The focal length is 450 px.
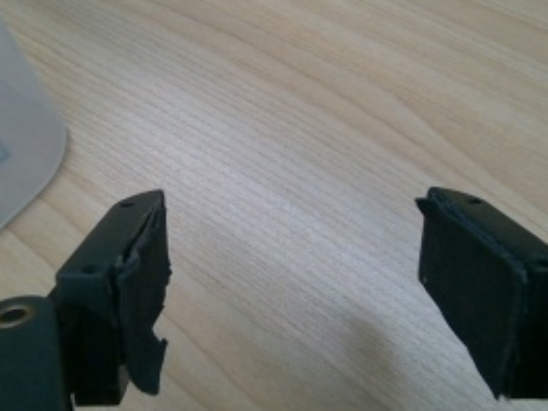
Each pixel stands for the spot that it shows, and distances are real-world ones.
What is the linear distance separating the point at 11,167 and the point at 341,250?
0.116 meters

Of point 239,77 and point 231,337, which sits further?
point 239,77

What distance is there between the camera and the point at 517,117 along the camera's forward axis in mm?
161

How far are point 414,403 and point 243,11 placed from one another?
16.0 centimetres

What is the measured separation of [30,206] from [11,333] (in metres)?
0.099

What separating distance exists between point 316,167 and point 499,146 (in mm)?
63

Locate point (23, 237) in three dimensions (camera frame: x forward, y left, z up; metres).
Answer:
(0.141, 0.080, -0.010)

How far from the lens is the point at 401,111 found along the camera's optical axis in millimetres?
163

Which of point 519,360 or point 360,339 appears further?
point 360,339

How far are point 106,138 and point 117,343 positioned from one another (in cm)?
10.8

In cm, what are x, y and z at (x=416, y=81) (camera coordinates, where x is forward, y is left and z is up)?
(17.0, -5.3, 4.7)

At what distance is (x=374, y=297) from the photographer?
131 mm

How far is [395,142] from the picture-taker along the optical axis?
0.157m

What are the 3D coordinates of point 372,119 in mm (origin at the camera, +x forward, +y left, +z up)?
(161, -35, 31)

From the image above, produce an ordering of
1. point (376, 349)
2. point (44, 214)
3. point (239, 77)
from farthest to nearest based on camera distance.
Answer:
point (239, 77) → point (44, 214) → point (376, 349)

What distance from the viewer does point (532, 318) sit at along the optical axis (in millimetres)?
69

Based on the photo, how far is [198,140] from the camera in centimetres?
15.8

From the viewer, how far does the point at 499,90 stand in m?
0.167

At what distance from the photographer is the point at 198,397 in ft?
0.391

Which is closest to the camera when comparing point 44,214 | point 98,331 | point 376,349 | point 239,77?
point 98,331

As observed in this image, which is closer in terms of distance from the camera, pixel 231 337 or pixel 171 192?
pixel 231 337

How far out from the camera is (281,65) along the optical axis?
175mm

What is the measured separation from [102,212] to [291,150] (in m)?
0.066
